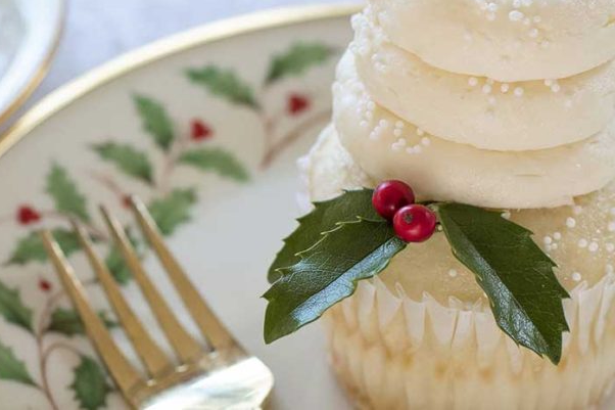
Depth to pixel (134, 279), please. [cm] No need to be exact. ~46 cm.
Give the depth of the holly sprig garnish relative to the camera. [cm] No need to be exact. ~40 cm.
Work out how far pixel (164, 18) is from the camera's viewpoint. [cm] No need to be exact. ~56 cm.
